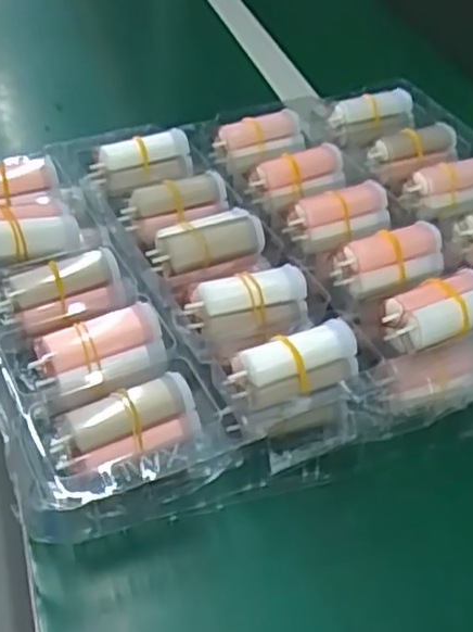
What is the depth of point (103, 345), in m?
0.35
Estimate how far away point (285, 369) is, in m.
0.35
